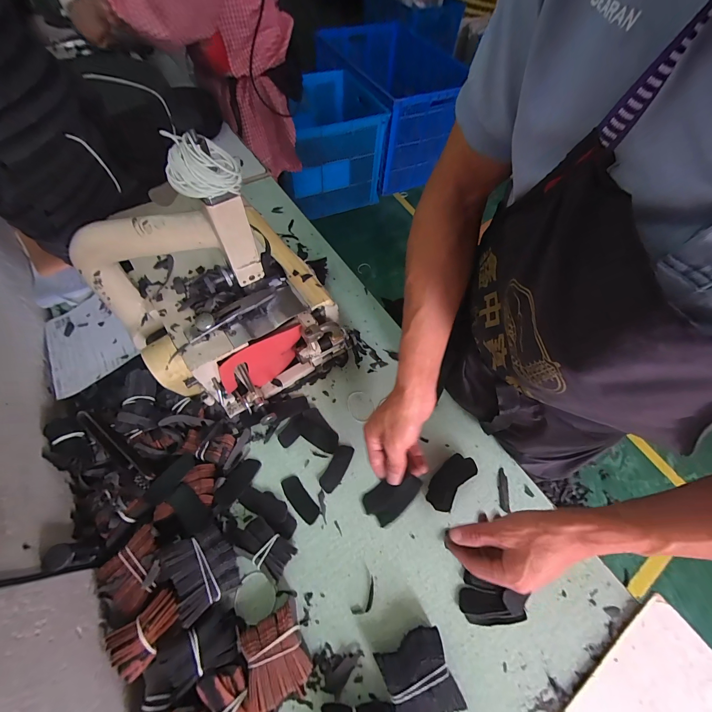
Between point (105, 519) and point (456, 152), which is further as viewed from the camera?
point (105, 519)

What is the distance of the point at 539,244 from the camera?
0.22 meters

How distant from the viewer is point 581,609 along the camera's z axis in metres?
0.39

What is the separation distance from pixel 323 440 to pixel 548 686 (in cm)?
38.8

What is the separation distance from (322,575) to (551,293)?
0.42 metres

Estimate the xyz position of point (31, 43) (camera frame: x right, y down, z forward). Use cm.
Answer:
(-40.6, -39.1, 39.0)

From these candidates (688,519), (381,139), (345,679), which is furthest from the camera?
(381,139)

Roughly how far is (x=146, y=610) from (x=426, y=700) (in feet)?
1.05

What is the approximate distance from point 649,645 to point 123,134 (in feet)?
3.40

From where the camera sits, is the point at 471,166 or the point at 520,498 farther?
the point at 520,498

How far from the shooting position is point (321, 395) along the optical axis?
0.52 m

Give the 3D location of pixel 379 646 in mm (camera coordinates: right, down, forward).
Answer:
(28, 343, 368)

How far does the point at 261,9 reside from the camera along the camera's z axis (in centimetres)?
74.1

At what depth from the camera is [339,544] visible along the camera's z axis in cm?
42.1

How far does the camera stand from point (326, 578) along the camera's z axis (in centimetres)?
40.2

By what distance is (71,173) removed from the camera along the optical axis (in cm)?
44.9

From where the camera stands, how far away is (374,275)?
5.284 ft

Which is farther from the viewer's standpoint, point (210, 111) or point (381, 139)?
point (381, 139)

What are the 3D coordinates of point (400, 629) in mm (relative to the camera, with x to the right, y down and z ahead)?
(54, 331, 377)

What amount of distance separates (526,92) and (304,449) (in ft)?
1.50

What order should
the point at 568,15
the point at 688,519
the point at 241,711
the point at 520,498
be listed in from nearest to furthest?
1. the point at 568,15
2. the point at 688,519
3. the point at 241,711
4. the point at 520,498

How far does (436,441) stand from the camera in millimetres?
491

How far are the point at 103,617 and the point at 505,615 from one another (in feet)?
1.54
